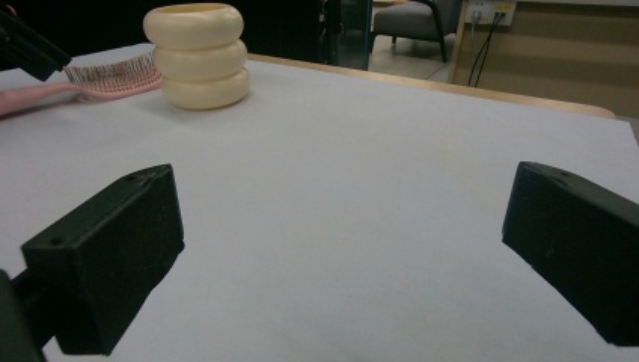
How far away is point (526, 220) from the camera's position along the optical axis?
84 mm

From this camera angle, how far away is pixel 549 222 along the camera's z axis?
0.077 m

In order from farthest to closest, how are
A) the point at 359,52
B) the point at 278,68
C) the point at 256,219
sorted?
the point at 359,52, the point at 278,68, the point at 256,219

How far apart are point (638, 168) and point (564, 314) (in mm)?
182

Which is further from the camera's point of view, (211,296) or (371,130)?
(371,130)

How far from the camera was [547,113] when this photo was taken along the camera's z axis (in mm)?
343

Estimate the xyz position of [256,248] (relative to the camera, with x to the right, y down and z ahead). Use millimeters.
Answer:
(-37, 40, 193)

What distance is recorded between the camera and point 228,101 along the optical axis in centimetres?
37.3

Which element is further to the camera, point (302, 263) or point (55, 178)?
point (55, 178)

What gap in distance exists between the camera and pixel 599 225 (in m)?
0.066

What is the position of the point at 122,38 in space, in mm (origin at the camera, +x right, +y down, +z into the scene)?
(-714, -516, 1182)

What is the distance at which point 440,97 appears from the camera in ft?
1.285

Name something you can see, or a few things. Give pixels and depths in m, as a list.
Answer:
- holder (196,56): 0.336 m

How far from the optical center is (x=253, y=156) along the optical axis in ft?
0.931

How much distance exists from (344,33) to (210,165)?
1716 mm

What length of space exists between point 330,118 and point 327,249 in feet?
0.626

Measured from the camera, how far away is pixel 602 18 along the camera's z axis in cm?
110.5

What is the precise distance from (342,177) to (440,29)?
3449 millimetres
